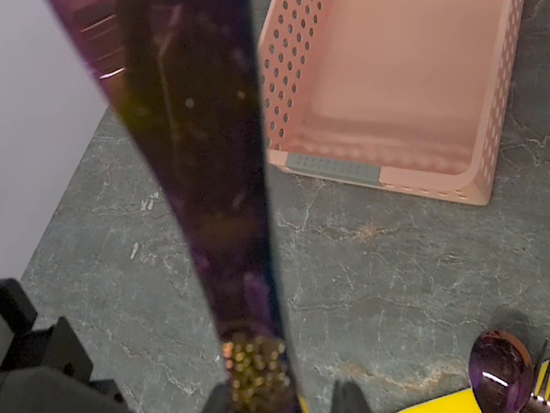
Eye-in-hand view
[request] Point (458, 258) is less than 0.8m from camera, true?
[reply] yep
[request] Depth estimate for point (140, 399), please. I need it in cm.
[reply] Estimated at 53cm.
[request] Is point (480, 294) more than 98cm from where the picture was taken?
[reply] nope
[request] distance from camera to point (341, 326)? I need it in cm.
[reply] That's 44cm.
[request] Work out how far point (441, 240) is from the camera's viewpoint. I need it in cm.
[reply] Somewhere near 42cm.
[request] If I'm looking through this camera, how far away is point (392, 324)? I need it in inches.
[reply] That's 17in.
